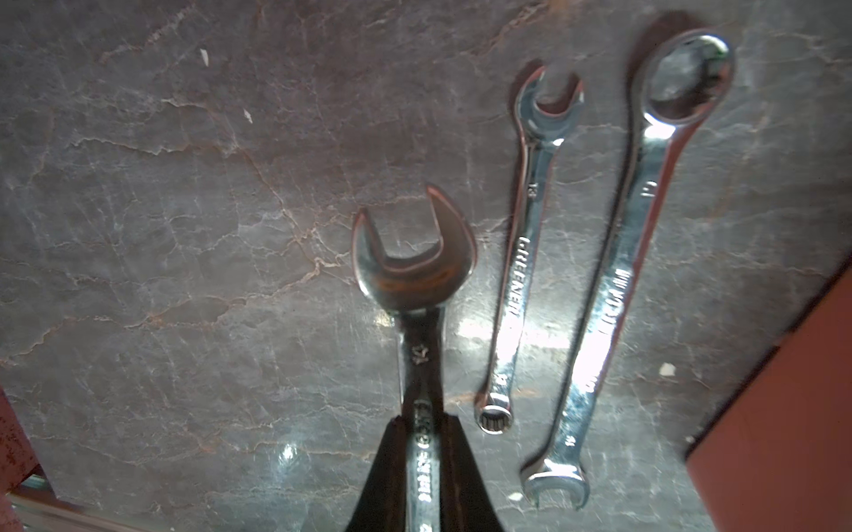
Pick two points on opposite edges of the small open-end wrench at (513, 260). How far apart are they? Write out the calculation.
Actual span ≈ 15.1 cm
Opposite edges: (478, 423), (547, 112)
Span in pixels = √((547 - 478)² + (423 - 112)²) = 319 px
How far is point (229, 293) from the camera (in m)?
0.175
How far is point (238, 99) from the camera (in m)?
0.139
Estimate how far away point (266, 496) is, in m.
0.229
